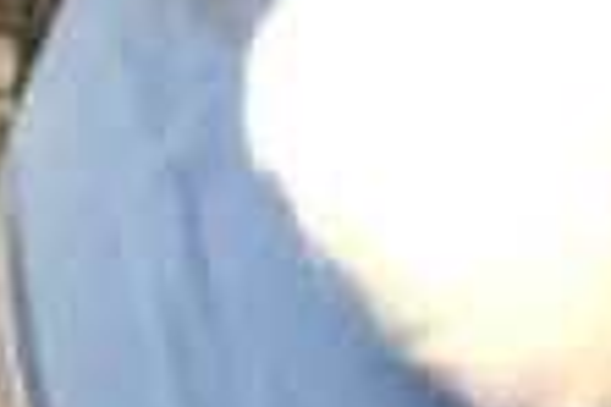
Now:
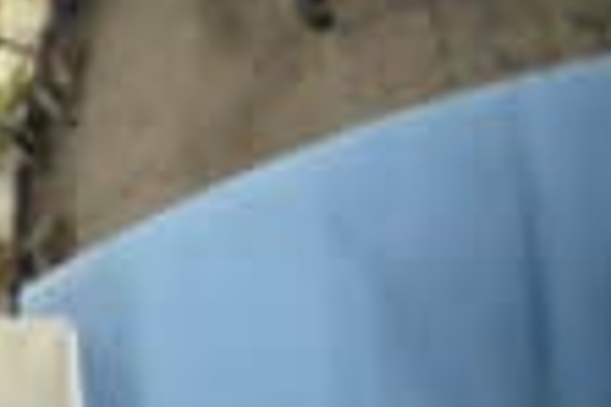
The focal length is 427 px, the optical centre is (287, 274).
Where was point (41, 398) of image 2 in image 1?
out of view
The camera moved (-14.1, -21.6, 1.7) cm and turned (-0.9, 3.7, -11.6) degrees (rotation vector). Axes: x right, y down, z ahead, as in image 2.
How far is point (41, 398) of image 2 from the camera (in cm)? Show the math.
Match in image 1: out of view, so can't triangulate
Depth by eye ≈ 38.7 cm
